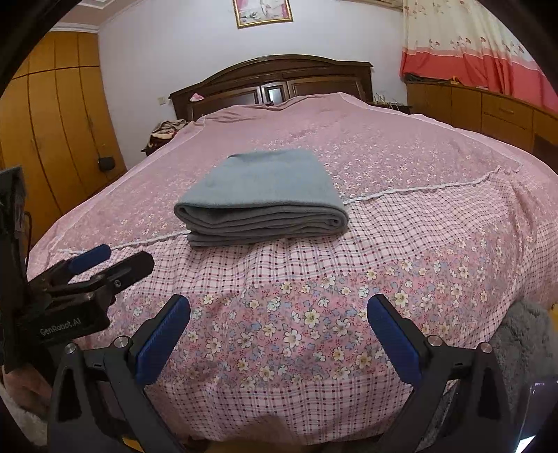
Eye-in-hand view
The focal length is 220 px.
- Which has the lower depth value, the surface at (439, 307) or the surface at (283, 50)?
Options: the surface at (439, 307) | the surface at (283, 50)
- the surface at (439, 307)
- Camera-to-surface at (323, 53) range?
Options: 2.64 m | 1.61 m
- 1.61 m
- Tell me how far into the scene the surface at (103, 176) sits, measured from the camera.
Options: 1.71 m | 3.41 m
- 1.71 m
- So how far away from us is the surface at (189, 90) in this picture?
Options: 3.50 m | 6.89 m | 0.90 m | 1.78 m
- 1.78 m
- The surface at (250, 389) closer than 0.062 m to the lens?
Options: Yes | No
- No
